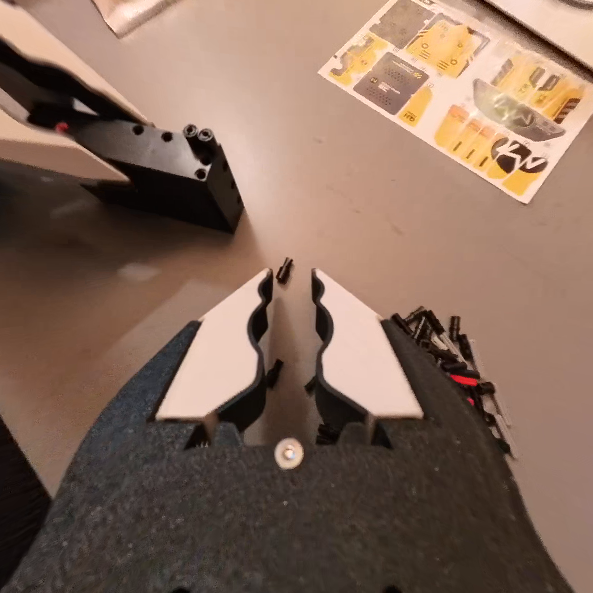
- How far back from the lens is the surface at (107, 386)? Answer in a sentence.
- The z-distance from the camera to the surface at (107, 386) is 6.1 in.
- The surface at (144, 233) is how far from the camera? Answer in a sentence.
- From the lens, the surface at (144, 233) is about 7.0 in away.
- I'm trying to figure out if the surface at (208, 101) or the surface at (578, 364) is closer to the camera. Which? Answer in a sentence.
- Comparing the surface at (208, 101) with the surface at (578, 364), the nearer to the camera is the surface at (578, 364).
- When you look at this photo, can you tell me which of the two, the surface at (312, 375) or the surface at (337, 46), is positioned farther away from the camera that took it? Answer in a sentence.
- Of the two, the surface at (312, 375) and the surface at (337, 46), the farther is the surface at (337, 46).
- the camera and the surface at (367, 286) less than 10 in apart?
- Yes.
